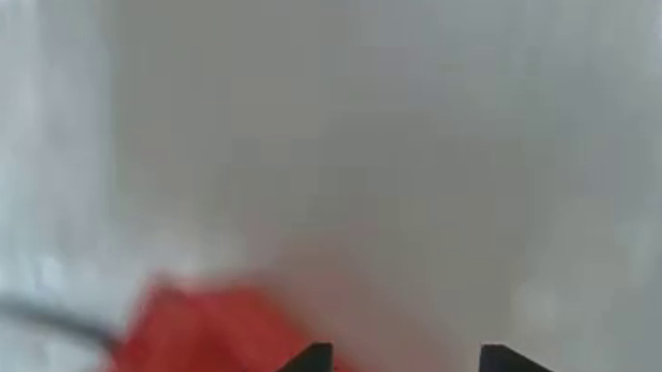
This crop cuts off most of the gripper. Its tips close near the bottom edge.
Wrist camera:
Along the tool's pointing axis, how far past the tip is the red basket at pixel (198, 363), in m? 0.179 meters.
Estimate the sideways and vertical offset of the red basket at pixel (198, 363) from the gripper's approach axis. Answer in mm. Left 92 millimeters / down 99 millimeters.
